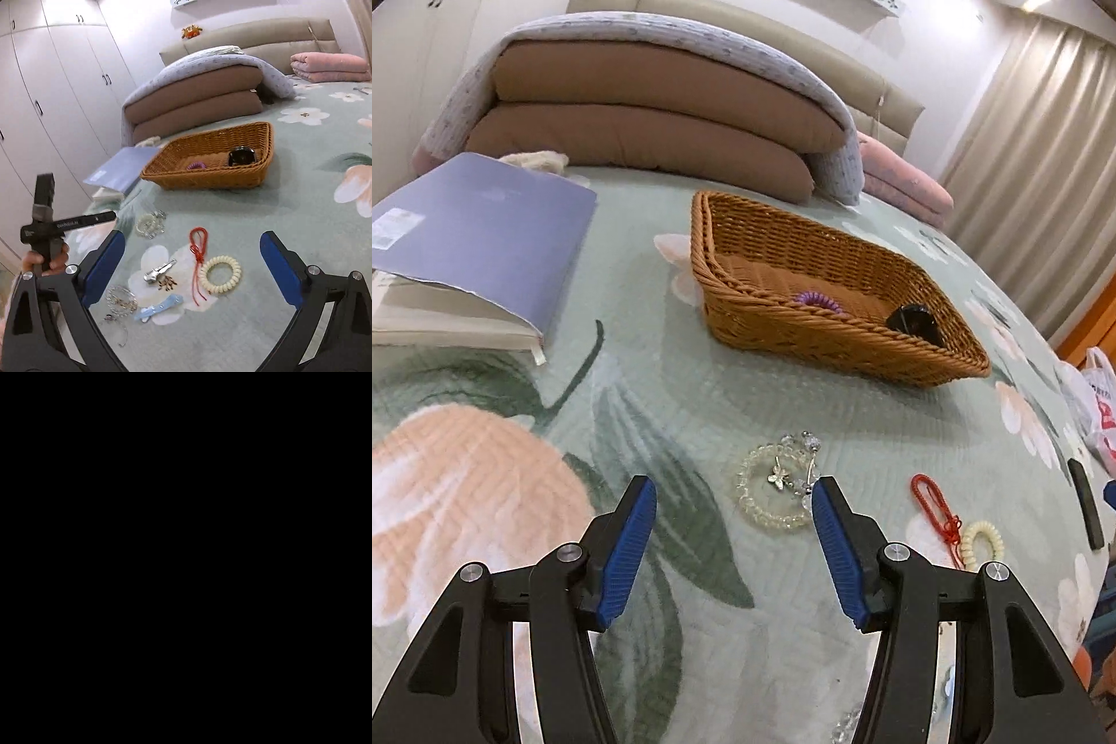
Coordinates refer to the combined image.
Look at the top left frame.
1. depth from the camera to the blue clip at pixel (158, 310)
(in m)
around 0.192 m
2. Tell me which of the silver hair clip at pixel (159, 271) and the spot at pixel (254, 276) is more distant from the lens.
the silver hair clip at pixel (159, 271)
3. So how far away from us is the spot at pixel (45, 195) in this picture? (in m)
around 0.213 m
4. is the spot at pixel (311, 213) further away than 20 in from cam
no
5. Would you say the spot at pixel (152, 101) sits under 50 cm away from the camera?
no
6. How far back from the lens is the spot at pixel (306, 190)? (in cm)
around 24.9 cm
